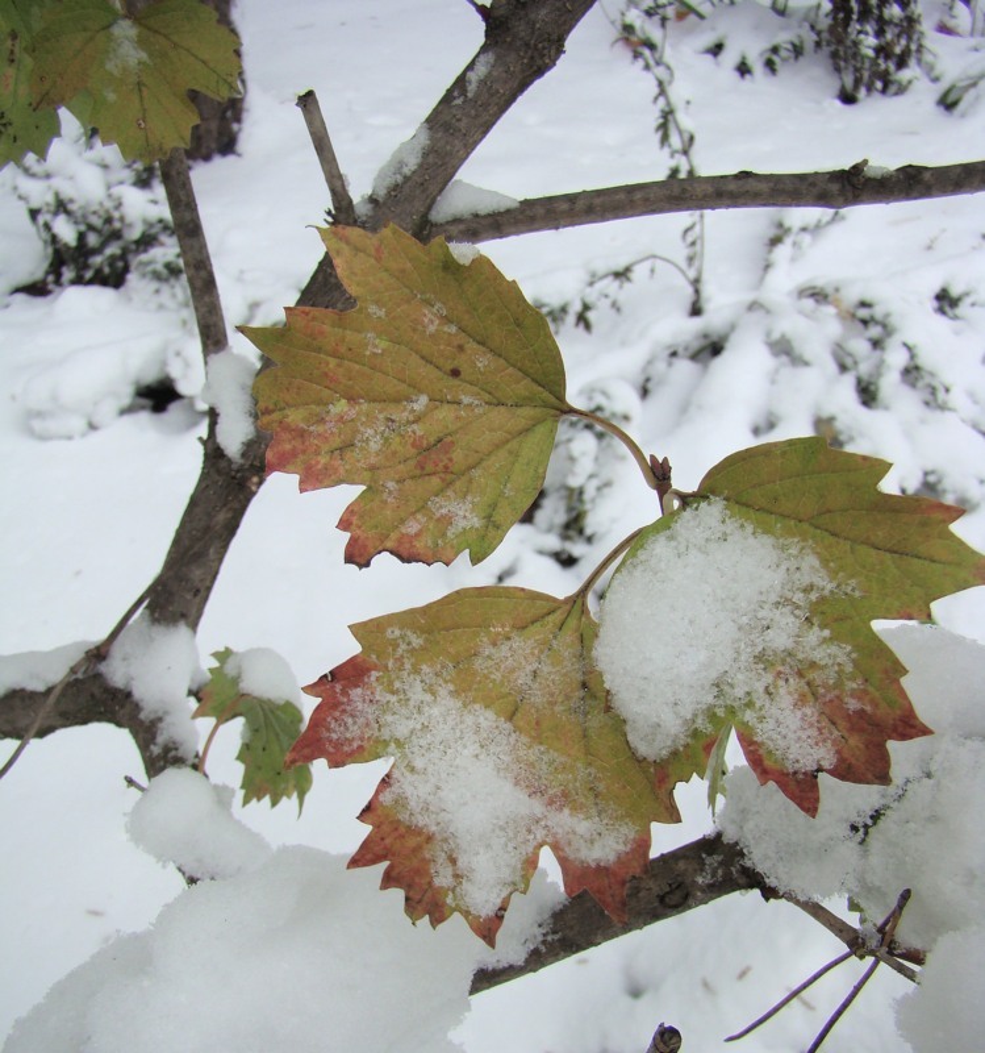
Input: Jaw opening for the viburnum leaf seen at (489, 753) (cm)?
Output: I'd put it at 7.8 cm.
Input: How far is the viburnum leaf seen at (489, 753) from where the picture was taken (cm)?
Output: Approximately 21.0 cm.
